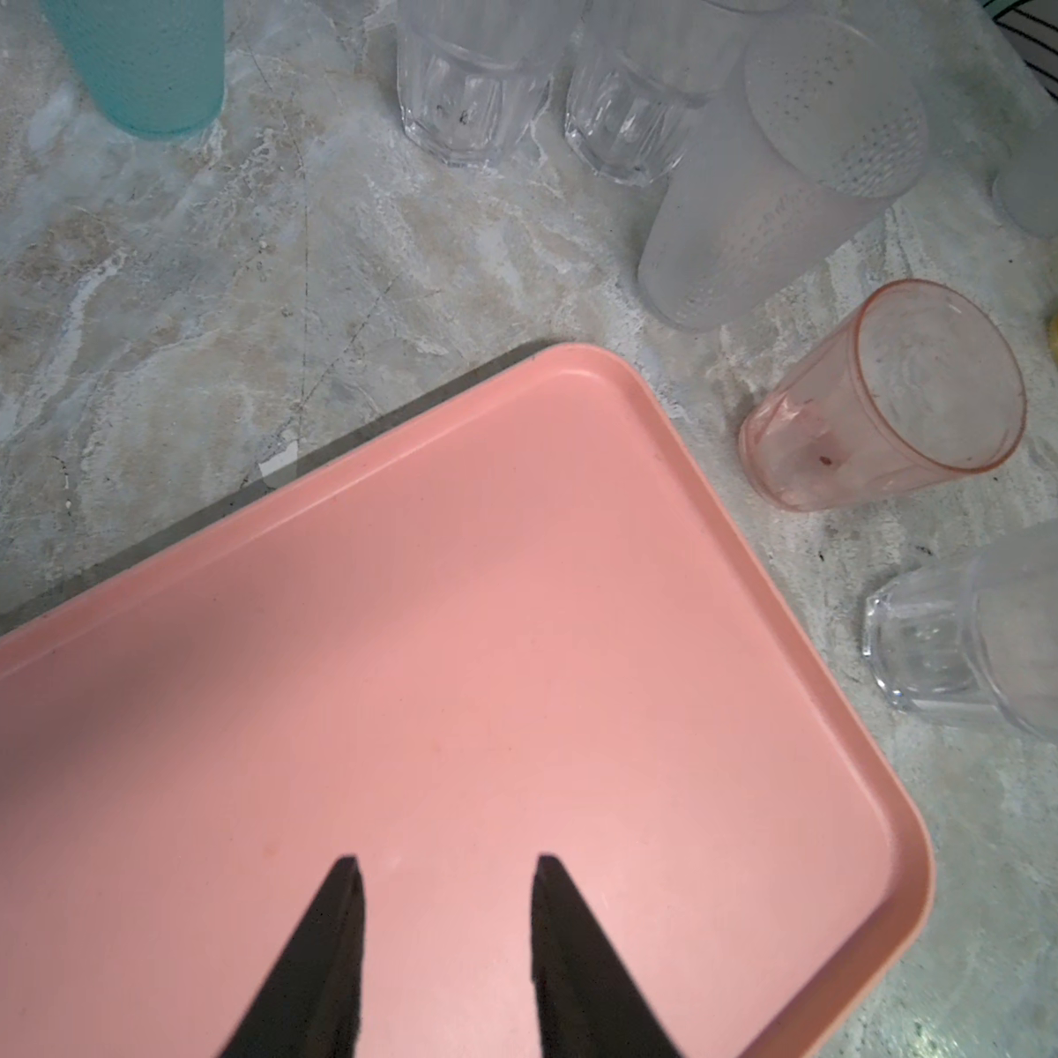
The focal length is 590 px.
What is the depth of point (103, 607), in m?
0.22
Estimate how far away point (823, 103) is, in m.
0.21
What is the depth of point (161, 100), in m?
0.25
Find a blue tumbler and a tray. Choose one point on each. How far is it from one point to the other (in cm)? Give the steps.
Blue tumbler: at (145, 49), depth ≈ 23.0 cm
Tray: at (480, 659), depth ≈ 24.0 cm
Offset across the image ≈ 25.9 cm
Depth offset = 24.0 − 23.0 = 1.0 cm
Distance = √(offset across the image² + depth offset²) = √(25.9² + 1.0²) = 25.9 cm
